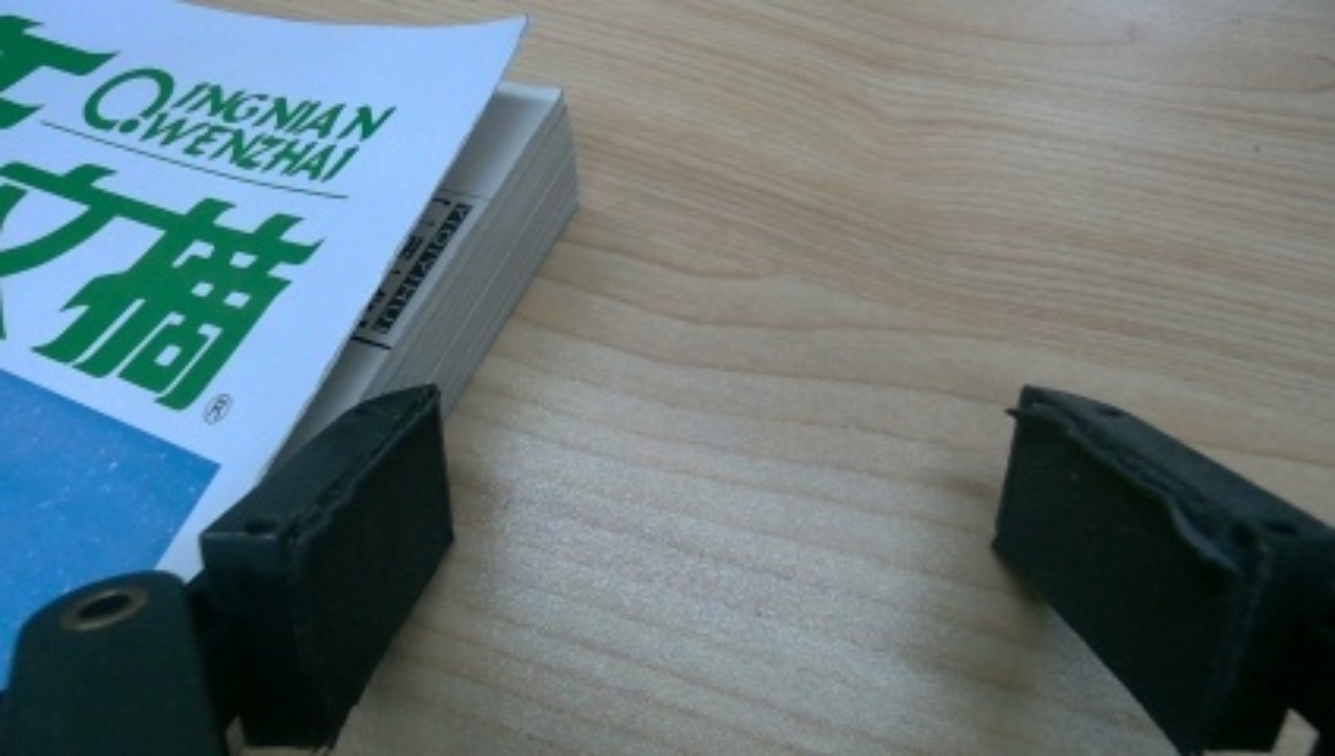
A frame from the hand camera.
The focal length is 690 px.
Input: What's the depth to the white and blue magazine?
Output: About 10.1 centimeters.
